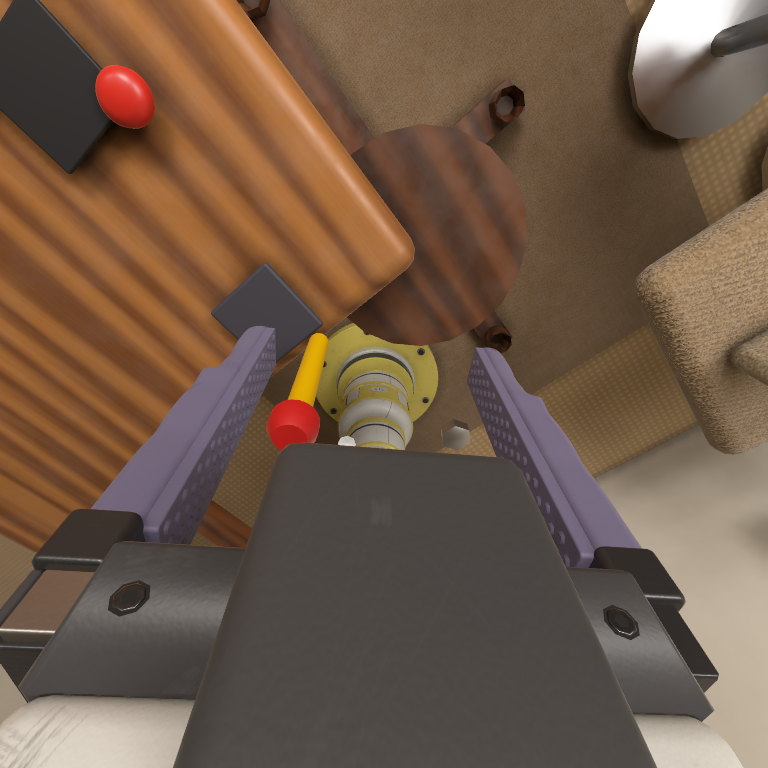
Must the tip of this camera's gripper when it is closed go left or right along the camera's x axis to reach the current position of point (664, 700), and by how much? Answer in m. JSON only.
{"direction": "right", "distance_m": 0.038}

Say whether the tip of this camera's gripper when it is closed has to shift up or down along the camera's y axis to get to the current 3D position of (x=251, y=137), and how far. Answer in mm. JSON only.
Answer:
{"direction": "up", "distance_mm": 223}

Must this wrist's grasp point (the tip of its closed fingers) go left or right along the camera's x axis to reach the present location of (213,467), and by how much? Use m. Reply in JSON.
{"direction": "left", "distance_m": 0.039}

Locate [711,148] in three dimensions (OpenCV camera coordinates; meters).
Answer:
(0.867, -0.623, 1.068)

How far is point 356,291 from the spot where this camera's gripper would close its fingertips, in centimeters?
30.8

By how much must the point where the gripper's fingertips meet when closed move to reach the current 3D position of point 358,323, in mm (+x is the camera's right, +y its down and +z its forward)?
(-30, -69, 374)

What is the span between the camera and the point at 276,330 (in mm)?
457

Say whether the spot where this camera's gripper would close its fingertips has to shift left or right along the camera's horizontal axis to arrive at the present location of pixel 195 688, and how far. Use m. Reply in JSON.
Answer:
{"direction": "left", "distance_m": 0.017}

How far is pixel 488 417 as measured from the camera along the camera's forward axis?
0.142 metres

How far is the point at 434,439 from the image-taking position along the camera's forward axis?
151.5 cm

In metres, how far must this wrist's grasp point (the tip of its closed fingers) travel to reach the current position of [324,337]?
0.247

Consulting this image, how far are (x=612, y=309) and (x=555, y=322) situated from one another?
177mm

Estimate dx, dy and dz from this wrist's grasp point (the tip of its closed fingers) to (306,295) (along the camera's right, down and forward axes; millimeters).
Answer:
(-85, -89, 292)

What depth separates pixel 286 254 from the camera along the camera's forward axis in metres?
0.438

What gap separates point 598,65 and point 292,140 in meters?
0.991

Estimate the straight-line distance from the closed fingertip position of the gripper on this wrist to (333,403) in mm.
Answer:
1234

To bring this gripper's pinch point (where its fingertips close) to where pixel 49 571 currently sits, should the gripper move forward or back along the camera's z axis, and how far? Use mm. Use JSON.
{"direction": "back", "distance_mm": 105}

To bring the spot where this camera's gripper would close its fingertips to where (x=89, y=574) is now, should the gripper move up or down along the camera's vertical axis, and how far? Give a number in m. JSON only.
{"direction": "down", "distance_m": 0.042}

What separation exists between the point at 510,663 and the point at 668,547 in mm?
1642

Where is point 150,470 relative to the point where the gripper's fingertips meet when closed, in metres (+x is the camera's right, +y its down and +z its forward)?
(-0.046, 0.030, -0.082)
